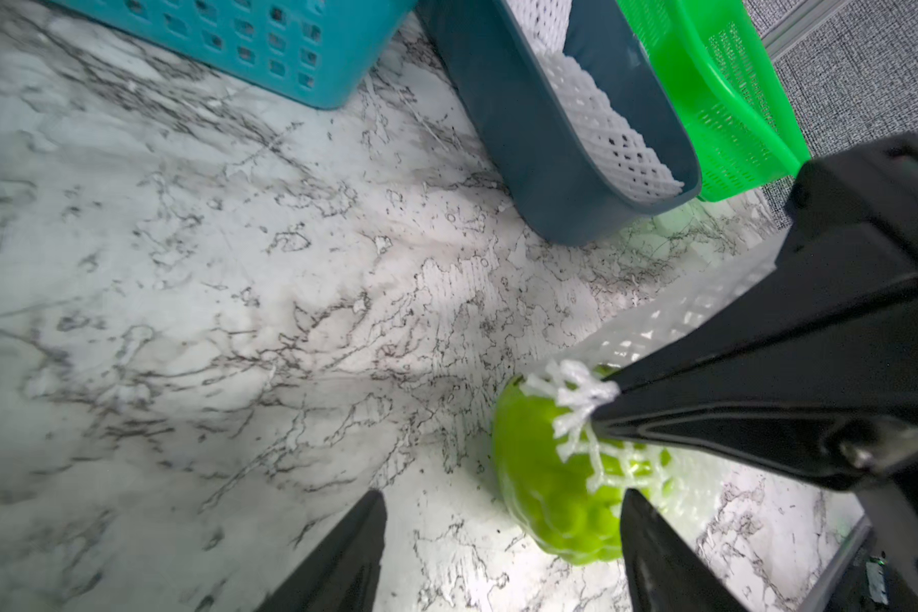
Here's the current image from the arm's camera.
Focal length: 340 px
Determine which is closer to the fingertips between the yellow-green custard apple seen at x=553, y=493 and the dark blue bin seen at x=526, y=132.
the yellow-green custard apple
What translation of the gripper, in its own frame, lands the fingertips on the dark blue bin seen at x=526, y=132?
right: 1.7 cm, up: 8.5 cm, forward: 14.9 cm
